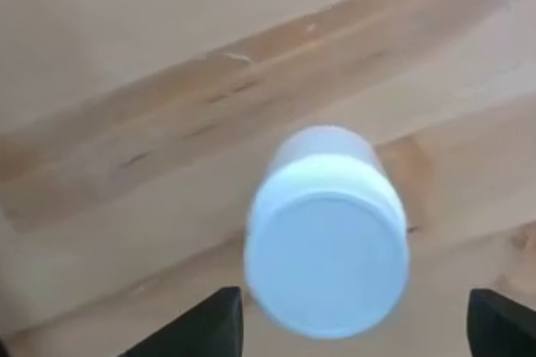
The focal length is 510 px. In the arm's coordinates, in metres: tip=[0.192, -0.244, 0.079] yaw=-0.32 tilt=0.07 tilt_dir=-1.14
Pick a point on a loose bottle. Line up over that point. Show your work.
Loose bottle: at (326, 253)
Where the gripper would land: (358, 311)
Offset right in the picture ≈ -0.008 m
Offset up in the picture ≈ 0.013 m
Picture right, in the arm's axes = (cos(yaw), sin(yaw)) = (cos(-0.32), sin(-0.32)) = (0.949, -0.315)
Picture up, in the arm's axes = (-sin(yaw), cos(yaw)) = (0.315, 0.949)
Move = offset right * picture right + offset up * picture up = -0.008 * (0.949, -0.315) + 0.013 * (0.315, 0.949) = (-0.003, 0.015) m
Goal = tip + move = (0.192, -0.244) + (-0.003, 0.015) = (0.189, -0.229) m
Distance to move = sqrt((-0.003)^2 + 0.015^2) = 0.015 m
Already lined up (within 0.02 m)? 0.015 < 0.02, so yes
